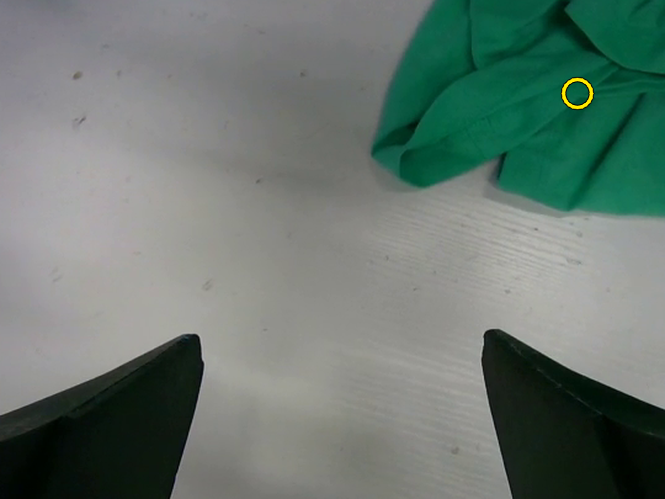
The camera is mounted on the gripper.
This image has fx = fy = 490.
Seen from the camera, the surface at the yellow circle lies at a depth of 234 millimeters.
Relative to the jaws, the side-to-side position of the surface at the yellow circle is 112 millimeters right.
